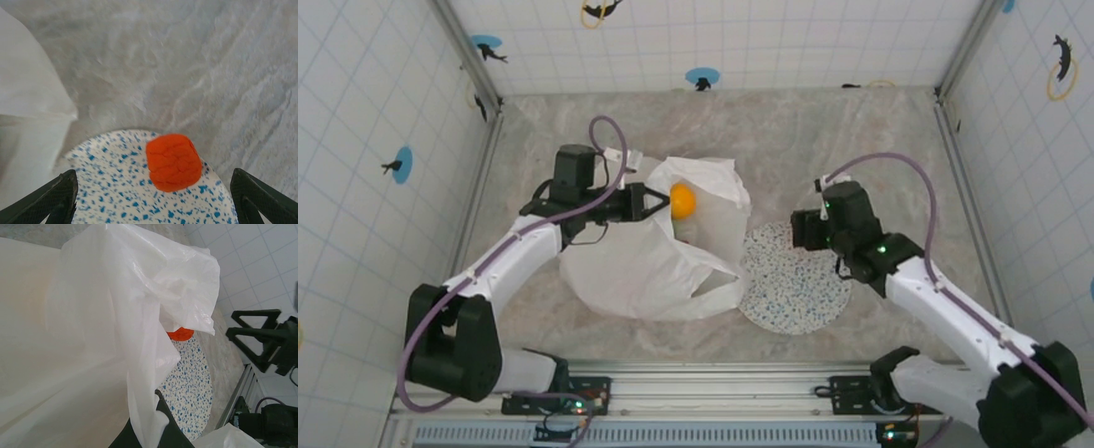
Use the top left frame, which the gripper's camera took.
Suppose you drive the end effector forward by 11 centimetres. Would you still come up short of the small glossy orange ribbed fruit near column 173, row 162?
No.
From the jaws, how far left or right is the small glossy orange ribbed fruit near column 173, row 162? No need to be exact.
Right: 2 centimetres.
